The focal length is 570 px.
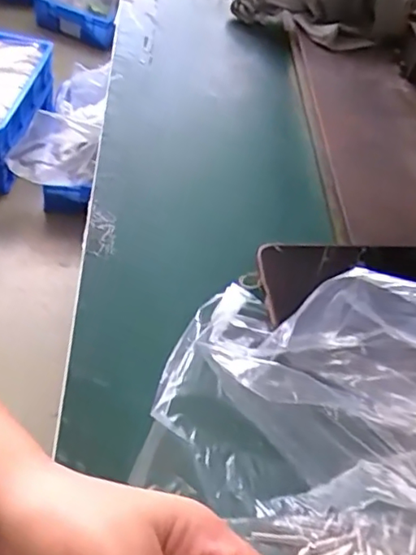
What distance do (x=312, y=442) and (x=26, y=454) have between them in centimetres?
15.9

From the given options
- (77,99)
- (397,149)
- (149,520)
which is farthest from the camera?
(77,99)

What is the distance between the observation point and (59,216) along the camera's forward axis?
142.2 cm

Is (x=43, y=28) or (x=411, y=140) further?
(x=43, y=28)

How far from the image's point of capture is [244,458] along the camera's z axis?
0.320 m

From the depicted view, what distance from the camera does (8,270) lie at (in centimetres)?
131.2

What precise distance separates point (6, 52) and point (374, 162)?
1.329 meters

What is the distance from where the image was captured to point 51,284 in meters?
1.279

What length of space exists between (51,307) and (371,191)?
921 mm

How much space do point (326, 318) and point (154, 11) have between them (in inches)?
18.98

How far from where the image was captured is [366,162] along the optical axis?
502 millimetres

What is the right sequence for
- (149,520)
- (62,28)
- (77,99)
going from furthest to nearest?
1. (62,28)
2. (77,99)
3. (149,520)

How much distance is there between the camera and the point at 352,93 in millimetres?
563

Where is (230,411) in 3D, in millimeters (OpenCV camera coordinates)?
(12, 75, 329)

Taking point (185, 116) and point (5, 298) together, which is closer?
point (185, 116)

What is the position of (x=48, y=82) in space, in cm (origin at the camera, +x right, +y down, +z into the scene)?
(-46.7, -57.2, 162.5)

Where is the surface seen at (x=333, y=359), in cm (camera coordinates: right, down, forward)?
(7.4, 4.8, 35.2)

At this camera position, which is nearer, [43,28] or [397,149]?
[397,149]

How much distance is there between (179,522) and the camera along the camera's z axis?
23.5 centimetres

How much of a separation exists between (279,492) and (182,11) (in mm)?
537

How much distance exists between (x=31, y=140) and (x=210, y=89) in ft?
2.986

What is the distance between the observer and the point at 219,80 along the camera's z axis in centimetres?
56.4

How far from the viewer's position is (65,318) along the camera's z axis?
1.230 metres
